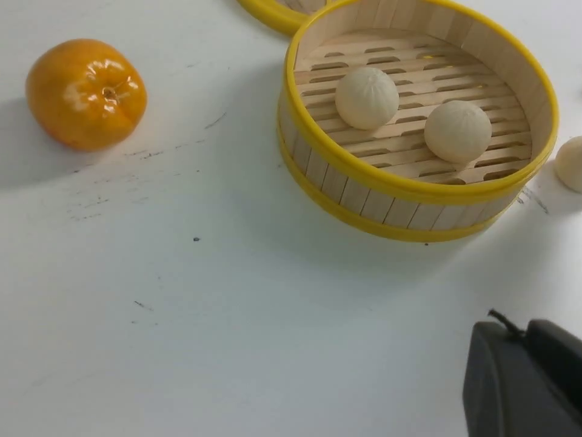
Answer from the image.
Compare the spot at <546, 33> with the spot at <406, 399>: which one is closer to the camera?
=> spot at <406, 399>
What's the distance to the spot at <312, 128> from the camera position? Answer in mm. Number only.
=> 383
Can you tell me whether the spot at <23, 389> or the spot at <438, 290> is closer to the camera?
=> spot at <23, 389>
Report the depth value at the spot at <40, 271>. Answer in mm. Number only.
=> 372
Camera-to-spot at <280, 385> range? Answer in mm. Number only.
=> 348
